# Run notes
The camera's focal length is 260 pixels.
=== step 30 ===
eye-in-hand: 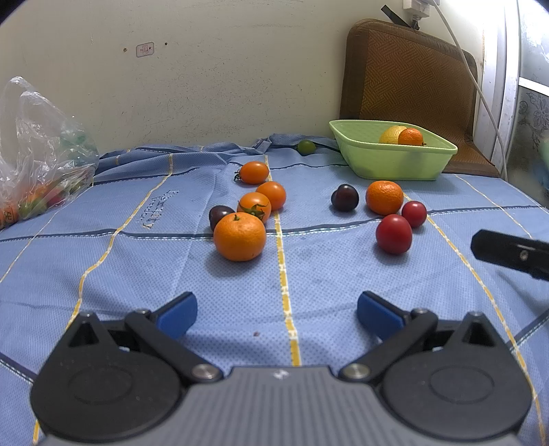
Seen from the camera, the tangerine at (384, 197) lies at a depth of 22.6 cm.
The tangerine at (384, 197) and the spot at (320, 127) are 28.0 cm apart.
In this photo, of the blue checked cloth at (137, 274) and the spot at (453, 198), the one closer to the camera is the blue checked cloth at (137, 274).
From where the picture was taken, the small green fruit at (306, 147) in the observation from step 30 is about 41.6 cm away.
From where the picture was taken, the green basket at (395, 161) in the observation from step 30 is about 29.1 cm away.
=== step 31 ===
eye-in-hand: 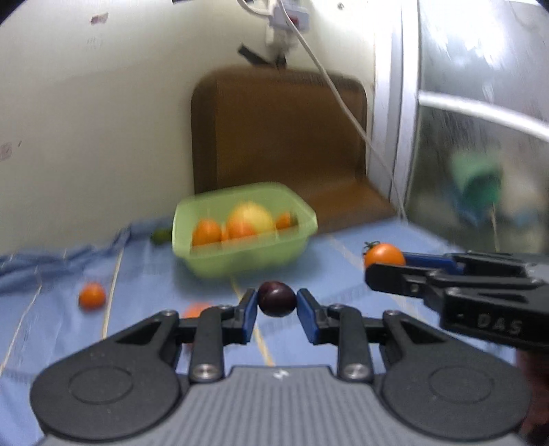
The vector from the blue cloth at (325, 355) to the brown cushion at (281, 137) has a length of 35.9 cm.
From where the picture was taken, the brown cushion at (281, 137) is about 42.8 cm away.
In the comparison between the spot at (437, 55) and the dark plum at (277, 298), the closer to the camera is the dark plum at (277, 298).
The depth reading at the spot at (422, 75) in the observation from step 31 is 41.6 cm.
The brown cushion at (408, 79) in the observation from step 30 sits 38.1 cm from the camera.
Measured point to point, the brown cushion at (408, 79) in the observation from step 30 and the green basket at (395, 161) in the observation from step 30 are 25.0 cm apart.
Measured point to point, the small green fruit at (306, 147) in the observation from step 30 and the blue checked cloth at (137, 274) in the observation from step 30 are 34.1 cm apart.
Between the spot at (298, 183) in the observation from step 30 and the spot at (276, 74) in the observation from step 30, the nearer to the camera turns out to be the spot at (298, 183) in the observation from step 30.
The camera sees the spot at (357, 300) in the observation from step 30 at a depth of 14.0 cm.
